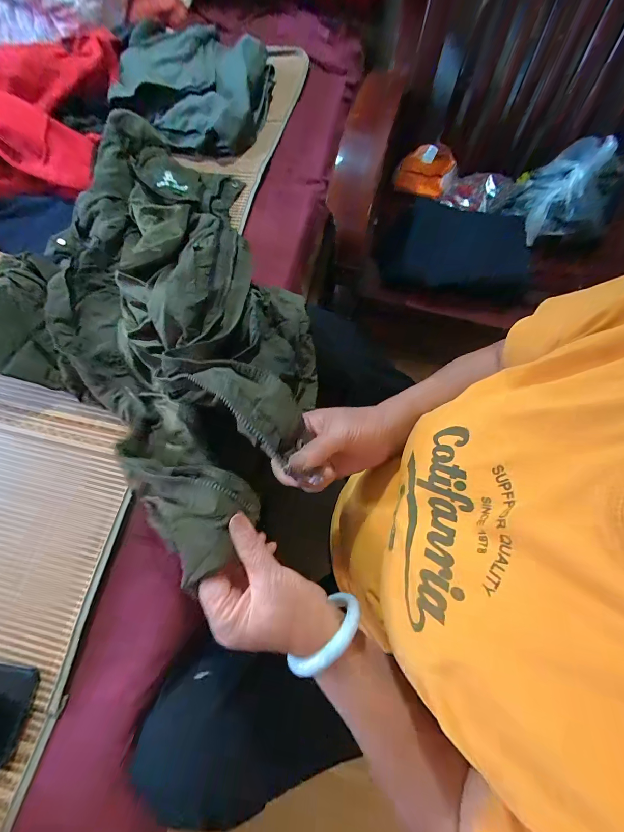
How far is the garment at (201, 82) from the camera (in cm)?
65.0
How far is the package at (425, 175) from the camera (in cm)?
80.9
